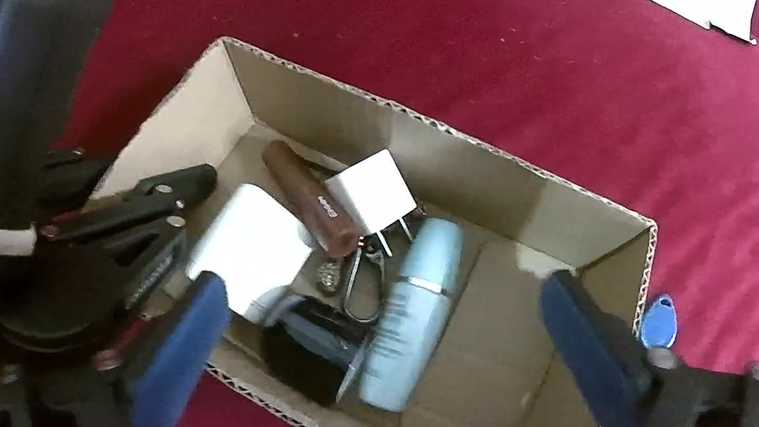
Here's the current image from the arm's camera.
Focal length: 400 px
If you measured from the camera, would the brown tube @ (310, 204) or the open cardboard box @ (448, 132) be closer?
The closer one is the open cardboard box.

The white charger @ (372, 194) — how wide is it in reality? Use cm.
Maybe 2.9 cm.

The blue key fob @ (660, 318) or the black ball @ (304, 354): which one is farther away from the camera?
The blue key fob, by depth.

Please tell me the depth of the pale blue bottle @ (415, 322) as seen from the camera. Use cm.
Around 15.7 cm.

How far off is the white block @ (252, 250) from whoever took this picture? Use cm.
I'd say 16.4 cm.

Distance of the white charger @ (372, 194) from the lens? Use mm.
Close to 171 mm.

